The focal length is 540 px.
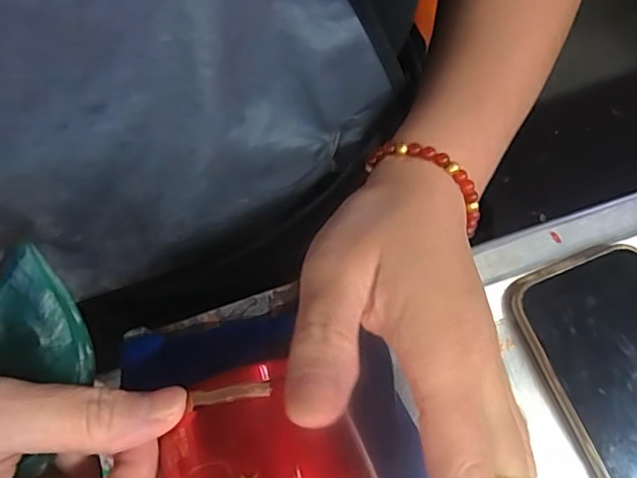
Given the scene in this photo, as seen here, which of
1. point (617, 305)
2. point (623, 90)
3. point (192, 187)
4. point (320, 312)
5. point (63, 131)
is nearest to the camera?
point (320, 312)

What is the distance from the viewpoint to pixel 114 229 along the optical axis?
267mm

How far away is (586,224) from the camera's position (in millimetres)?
303

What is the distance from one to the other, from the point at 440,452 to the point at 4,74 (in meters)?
0.198

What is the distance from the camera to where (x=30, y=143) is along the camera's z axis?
216 mm

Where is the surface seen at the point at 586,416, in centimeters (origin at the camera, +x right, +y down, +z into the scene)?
(13.2, 8.7, 26.3)

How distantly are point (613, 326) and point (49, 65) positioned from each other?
286 millimetres

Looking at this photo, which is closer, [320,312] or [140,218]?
[320,312]

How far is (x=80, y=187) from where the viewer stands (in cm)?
24.3

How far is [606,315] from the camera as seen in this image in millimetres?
279

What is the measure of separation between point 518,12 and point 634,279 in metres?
0.153

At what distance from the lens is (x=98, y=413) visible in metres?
0.178

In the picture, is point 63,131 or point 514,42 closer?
point 63,131

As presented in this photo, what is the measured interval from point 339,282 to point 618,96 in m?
1.161

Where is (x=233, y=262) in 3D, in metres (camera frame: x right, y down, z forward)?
(-0.056, 0.016, 0.350)

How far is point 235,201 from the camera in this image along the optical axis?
25.6 cm

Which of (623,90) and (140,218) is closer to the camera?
(140,218)

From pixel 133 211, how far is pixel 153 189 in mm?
19

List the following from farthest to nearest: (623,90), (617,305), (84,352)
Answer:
(623,90) > (617,305) > (84,352)

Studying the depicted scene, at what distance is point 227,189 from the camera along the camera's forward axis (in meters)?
0.249

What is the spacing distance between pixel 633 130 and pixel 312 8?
3.630ft

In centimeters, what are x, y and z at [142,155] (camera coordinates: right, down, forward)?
(-7.8, -3.7, 23.8)

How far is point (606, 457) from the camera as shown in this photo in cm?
25.8
